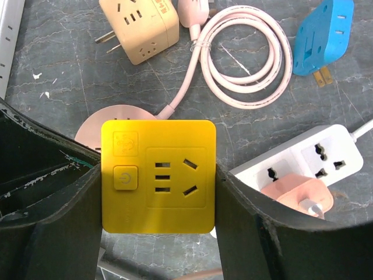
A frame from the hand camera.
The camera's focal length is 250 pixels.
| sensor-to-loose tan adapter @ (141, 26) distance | 22 cm |
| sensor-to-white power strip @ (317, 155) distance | 25 cm |
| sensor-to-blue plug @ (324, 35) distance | 22 cm |
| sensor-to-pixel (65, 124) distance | 27 cm |
